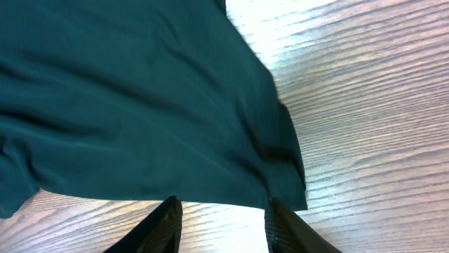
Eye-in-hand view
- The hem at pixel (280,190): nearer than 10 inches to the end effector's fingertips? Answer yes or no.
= Yes.
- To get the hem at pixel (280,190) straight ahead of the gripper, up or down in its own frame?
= Down.
